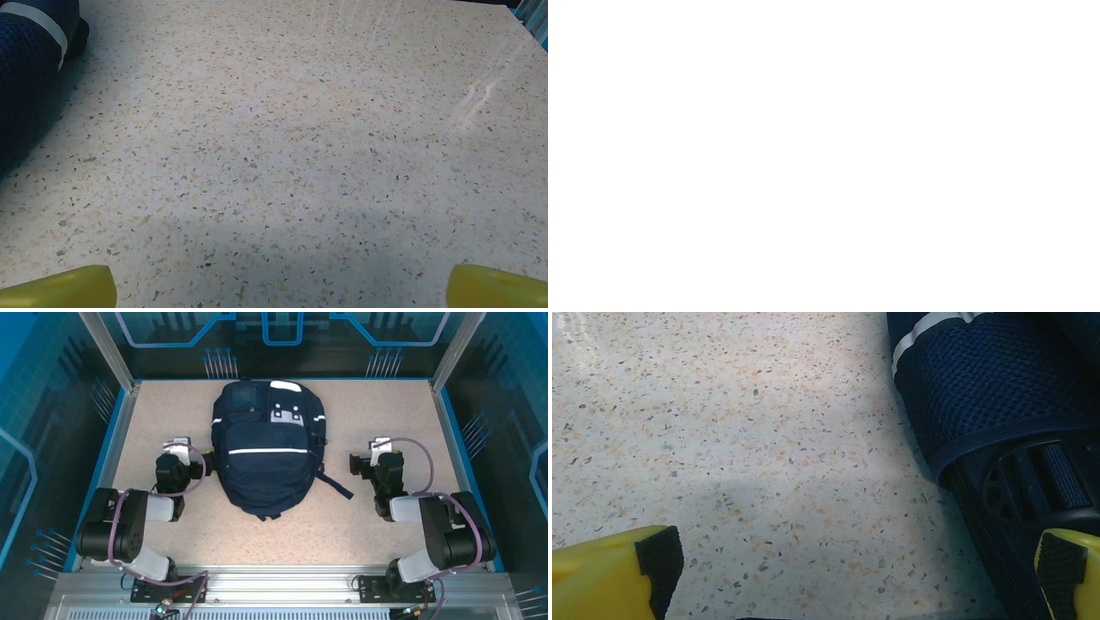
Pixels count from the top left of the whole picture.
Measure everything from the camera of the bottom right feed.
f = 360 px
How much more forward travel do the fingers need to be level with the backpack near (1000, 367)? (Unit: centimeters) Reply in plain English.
9.0 cm or so.
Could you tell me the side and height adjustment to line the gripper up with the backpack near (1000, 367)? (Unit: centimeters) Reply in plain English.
Move 6.5 cm right and 1.7 cm up to align with the backpack near (1000, 367).
